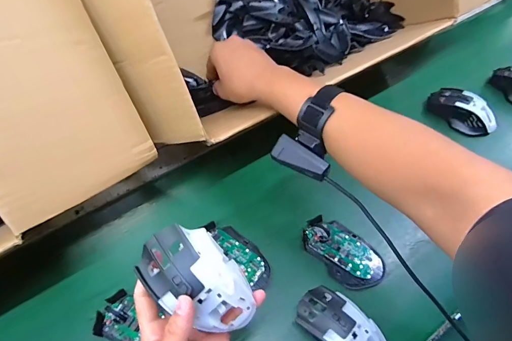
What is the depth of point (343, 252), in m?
0.428
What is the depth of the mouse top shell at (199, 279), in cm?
28.4
